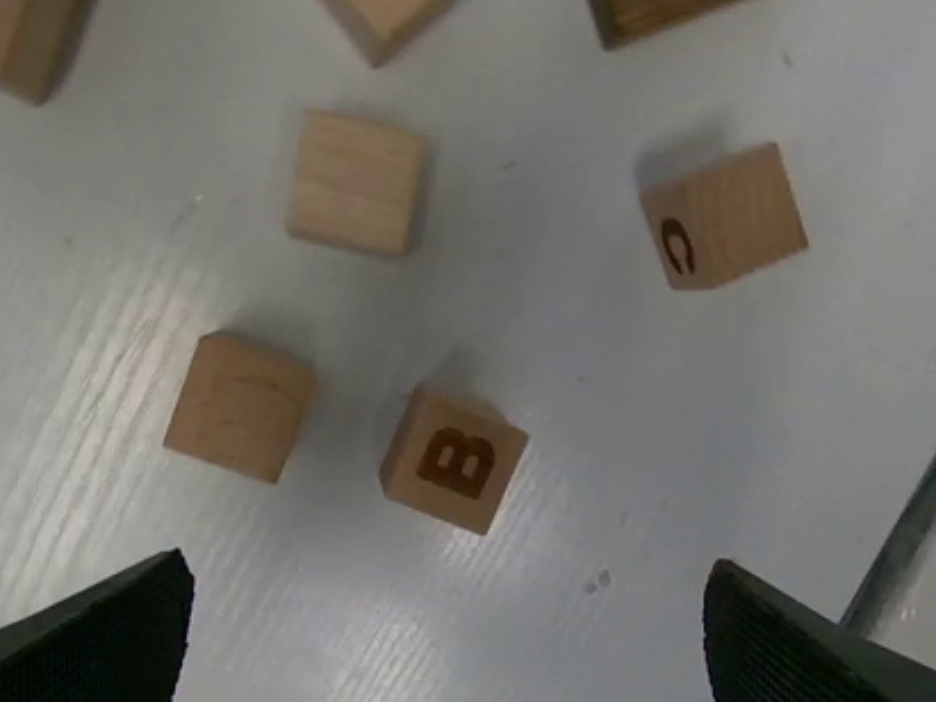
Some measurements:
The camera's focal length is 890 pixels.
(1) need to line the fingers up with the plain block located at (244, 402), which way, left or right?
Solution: Left
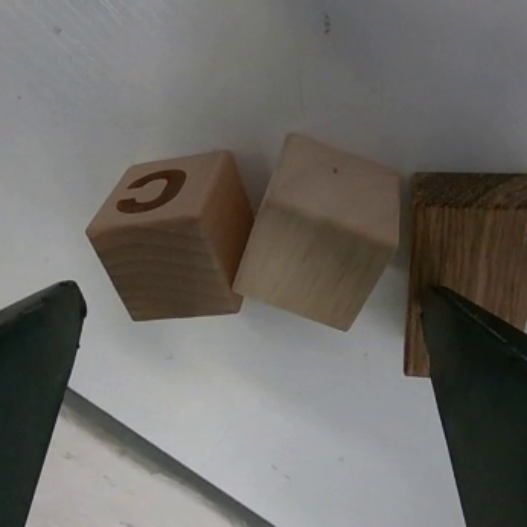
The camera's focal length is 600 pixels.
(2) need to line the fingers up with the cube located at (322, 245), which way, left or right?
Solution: Right
